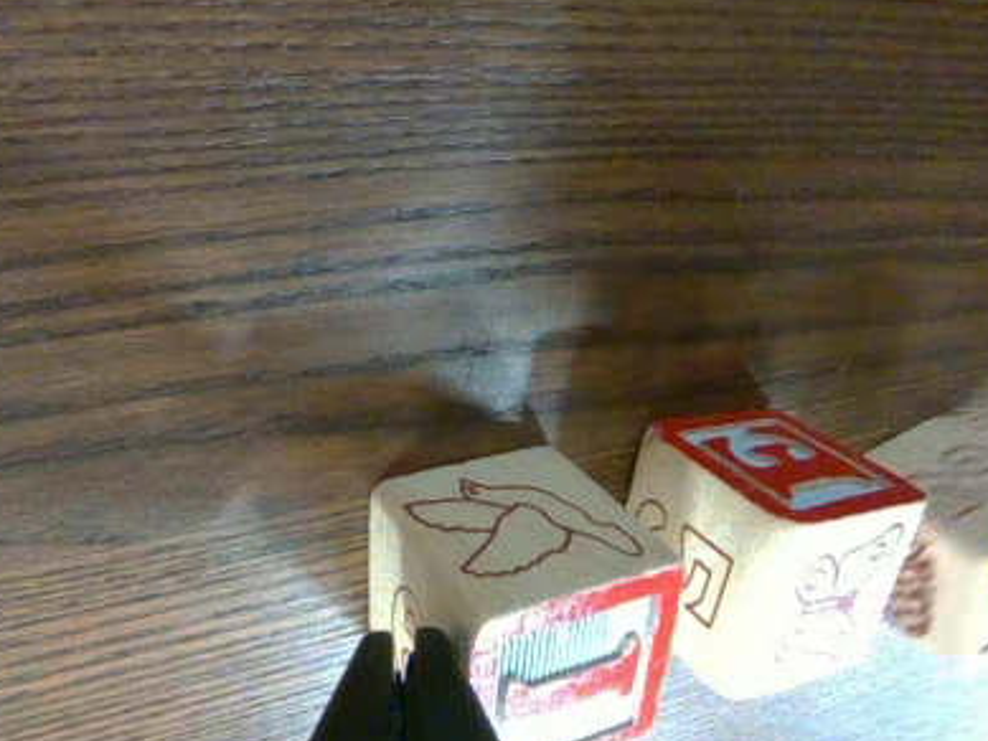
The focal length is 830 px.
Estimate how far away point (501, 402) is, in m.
0.12
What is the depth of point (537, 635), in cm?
9.2
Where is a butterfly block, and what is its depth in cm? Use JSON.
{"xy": [519, 562], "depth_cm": 9.8}
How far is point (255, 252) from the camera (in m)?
0.09
